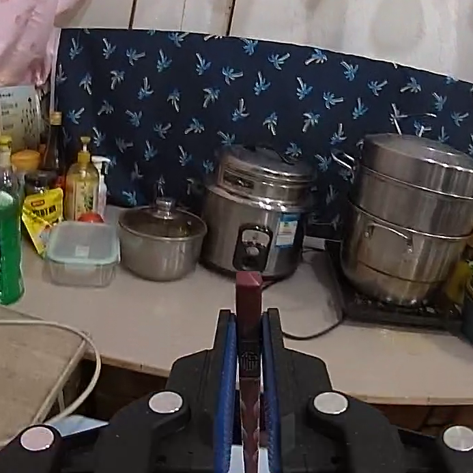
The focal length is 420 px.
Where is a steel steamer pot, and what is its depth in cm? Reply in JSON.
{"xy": [260, 192], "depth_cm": 85.1}
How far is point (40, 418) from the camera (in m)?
0.416
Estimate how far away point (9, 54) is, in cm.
83.6
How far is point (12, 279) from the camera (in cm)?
64.4
